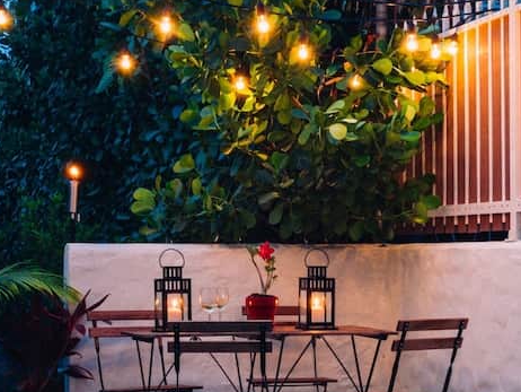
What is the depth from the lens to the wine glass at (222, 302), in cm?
666.8
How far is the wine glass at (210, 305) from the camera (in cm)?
666.4
